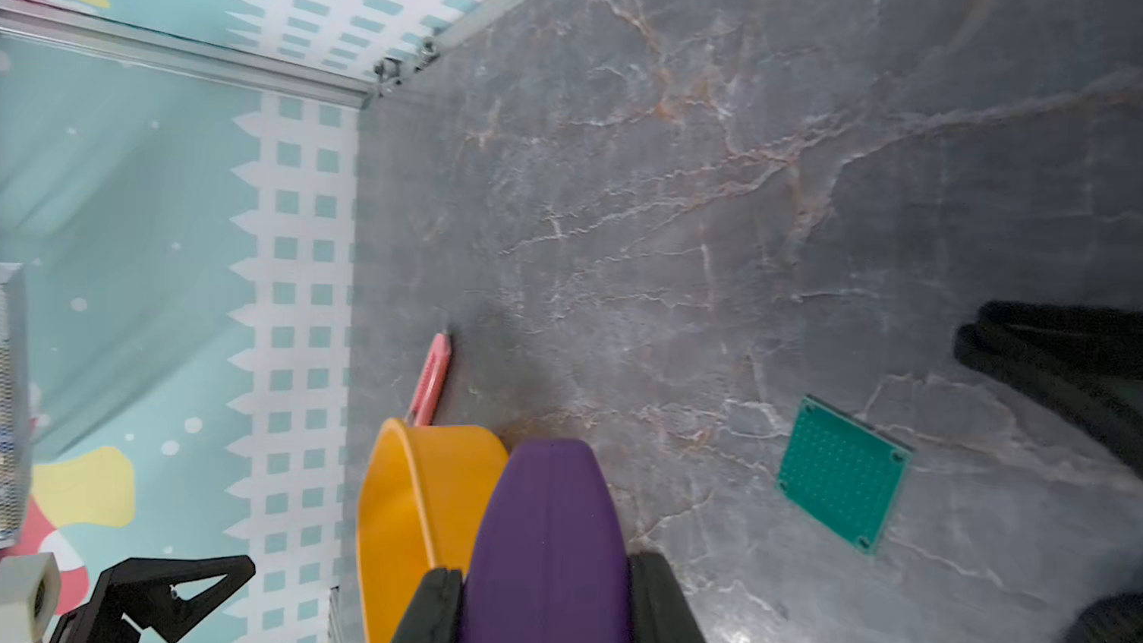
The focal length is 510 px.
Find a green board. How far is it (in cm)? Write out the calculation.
Location: (845, 464)
Opposite edges: (815, 518), (865, 427)
Apparent span = √((865 − 815)² + (518 − 427)²) = 104 px
Actual span ≈ 3.0 cm
Depth = focal length × actual span / apparent span = 510 × 3.0 / 104 = 14.7 cm
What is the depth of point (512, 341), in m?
0.314
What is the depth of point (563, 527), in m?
0.081
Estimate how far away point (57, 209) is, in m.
0.595
